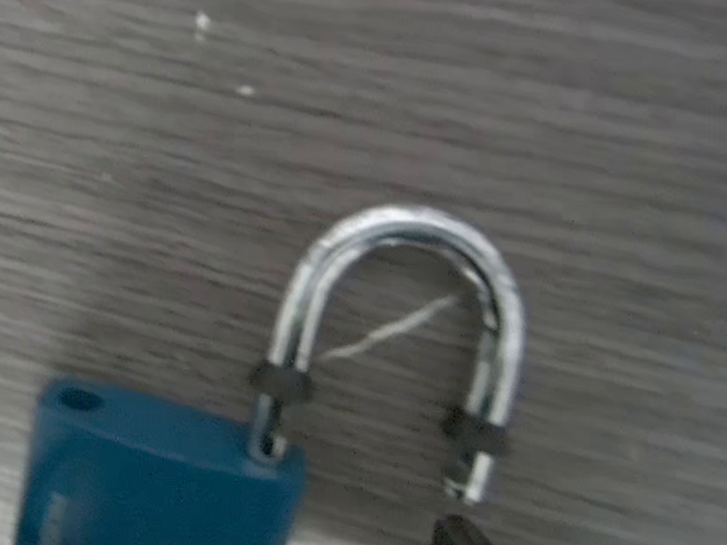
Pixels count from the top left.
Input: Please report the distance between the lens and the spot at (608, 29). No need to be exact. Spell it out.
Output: ninety-nine millimetres
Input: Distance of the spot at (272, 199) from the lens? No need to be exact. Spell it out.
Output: ninety-nine millimetres
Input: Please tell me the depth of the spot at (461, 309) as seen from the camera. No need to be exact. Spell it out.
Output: one hundred six millimetres
